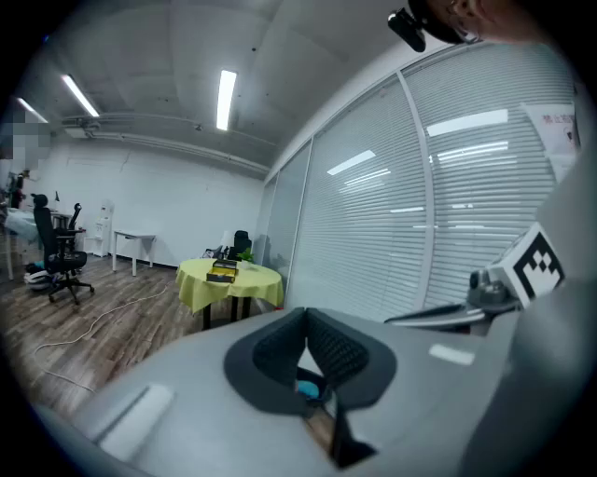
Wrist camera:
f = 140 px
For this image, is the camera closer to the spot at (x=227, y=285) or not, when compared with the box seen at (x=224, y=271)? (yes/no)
Yes.
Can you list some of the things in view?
Office chairs, tables, ceiling lights, blinds, a gripper, a cable
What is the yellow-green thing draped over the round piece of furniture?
A tablecloth
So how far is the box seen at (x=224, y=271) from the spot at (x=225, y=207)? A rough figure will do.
The direct distance between the box seen at (x=224, y=271) and the spot at (x=225, y=207) works out to 2.6 m.
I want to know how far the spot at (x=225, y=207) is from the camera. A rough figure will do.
Seen from the camera, the spot at (x=225, y=207) lies at a depth of 3.2 m.
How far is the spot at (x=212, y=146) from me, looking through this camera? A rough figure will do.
Along the camera's viewing axis, the spot at (x=212, y=146) is 2.8 m out.
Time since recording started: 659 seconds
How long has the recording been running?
The recording has been running for 659 seconds.
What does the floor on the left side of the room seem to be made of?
Wood or wood-look planks
